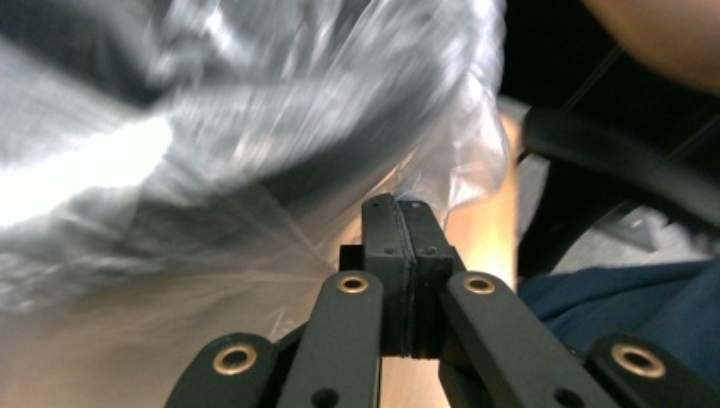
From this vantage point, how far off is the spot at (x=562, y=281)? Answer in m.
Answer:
0.390
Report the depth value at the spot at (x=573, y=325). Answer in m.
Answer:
0.333
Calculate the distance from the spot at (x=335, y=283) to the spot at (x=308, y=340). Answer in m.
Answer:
0.016
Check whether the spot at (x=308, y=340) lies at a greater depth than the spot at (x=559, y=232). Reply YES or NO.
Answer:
NO
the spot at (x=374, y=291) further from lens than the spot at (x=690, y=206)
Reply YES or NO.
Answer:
NO
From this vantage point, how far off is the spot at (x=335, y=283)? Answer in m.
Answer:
0.072
